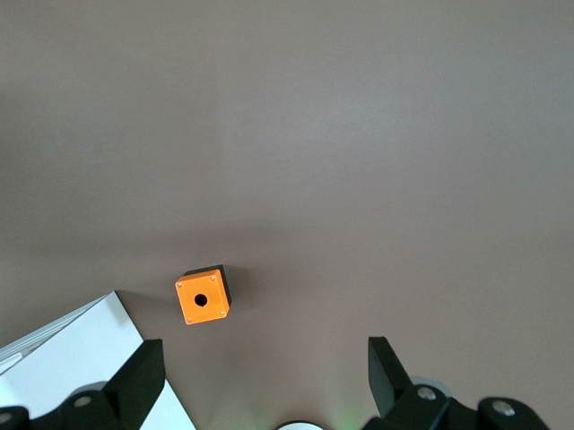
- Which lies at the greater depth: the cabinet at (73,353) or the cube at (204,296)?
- The cube
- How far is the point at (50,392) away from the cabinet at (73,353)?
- Approx. 6.7 centimeters
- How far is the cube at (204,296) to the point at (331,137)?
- Approx. 35.3 centimeters
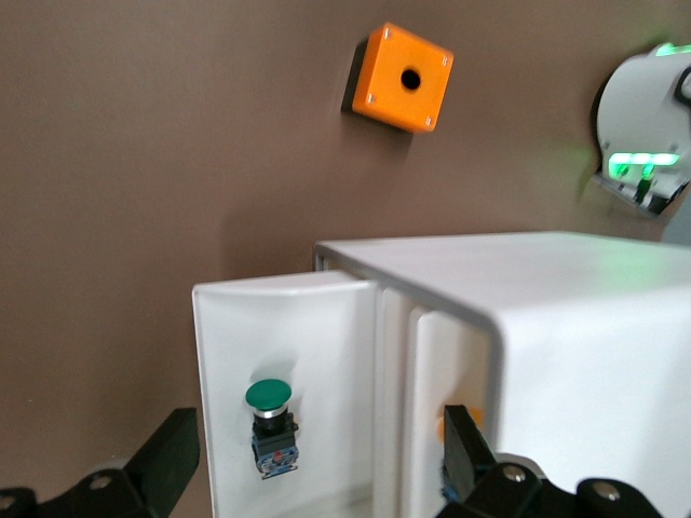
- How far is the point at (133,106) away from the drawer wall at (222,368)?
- Approx. 23.9 centimeters
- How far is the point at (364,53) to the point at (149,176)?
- Approx. 24.5 centimeters
